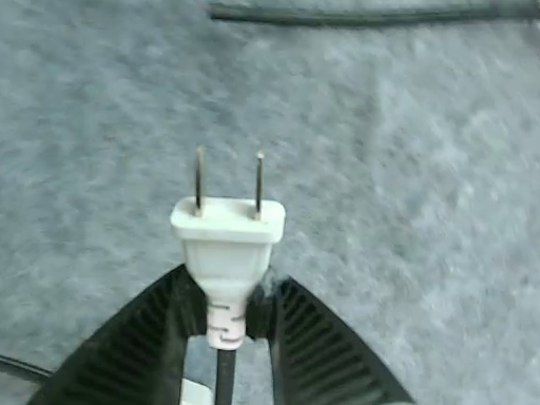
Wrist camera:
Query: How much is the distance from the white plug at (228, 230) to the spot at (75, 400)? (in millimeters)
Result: 42 mm.
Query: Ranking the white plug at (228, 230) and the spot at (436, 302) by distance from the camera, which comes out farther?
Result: The spot at (436, 302).
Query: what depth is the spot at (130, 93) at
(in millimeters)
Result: 195 mm.
